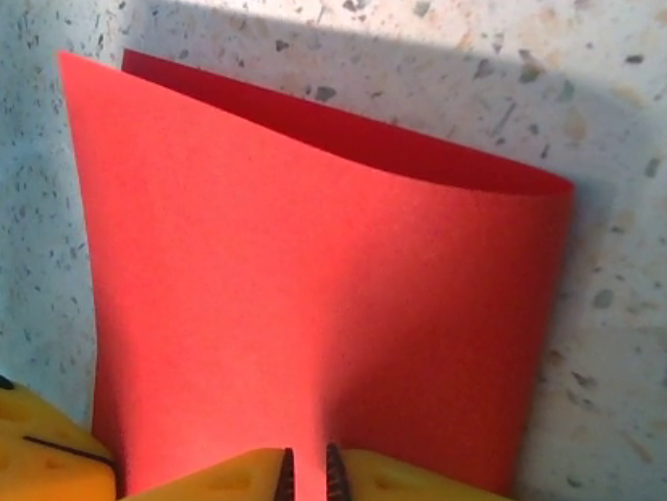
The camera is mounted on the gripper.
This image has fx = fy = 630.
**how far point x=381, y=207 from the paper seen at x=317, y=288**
1.8 cm

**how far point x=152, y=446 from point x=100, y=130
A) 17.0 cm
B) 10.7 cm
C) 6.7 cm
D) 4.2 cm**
C)

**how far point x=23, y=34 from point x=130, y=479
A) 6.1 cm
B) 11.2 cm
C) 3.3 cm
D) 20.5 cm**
B)

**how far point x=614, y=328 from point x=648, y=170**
1.7 cm

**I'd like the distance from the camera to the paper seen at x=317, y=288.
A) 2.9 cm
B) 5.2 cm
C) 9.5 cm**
C)

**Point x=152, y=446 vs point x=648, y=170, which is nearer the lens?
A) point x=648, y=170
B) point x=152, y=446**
A)

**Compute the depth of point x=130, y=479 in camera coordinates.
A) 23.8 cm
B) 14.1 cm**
B)

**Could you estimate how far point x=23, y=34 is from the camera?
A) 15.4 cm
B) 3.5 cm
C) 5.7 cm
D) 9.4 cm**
A)

